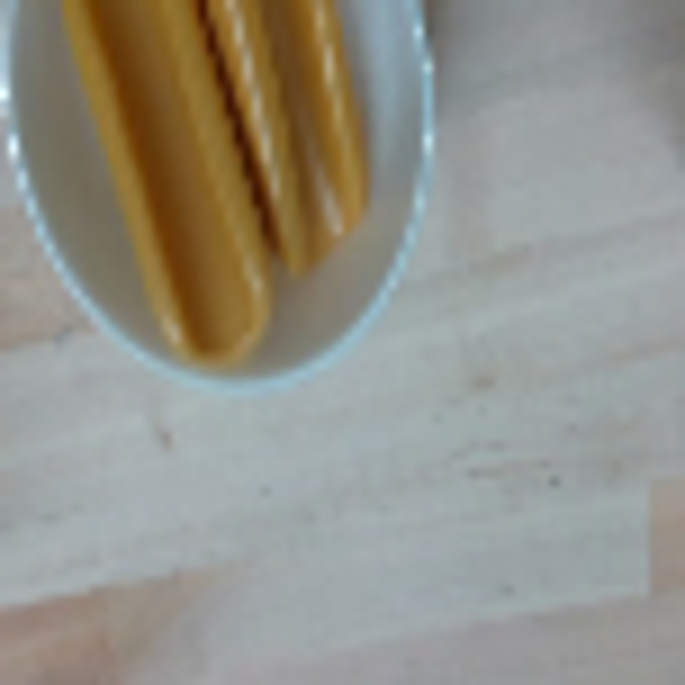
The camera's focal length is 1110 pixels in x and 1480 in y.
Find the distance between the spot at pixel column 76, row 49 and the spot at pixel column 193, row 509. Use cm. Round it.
14 centimetres.
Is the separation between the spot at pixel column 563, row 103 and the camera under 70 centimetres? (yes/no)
Yes.
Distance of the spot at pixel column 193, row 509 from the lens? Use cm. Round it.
40 centimetres.
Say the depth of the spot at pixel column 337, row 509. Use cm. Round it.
39 centimetres.
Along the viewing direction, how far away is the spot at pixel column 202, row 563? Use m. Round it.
0.40 metres.
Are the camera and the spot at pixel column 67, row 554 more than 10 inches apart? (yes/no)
Yes.
